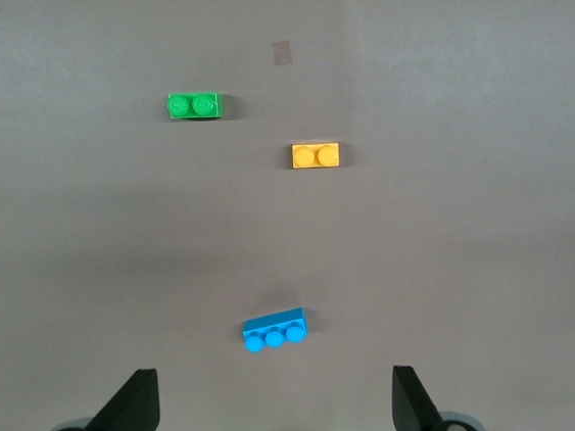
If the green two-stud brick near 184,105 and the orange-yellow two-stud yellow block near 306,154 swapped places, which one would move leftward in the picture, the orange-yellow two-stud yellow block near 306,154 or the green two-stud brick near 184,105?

the orange-yellow two-stud yellow block

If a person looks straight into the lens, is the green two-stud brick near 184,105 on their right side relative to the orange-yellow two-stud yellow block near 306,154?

yes

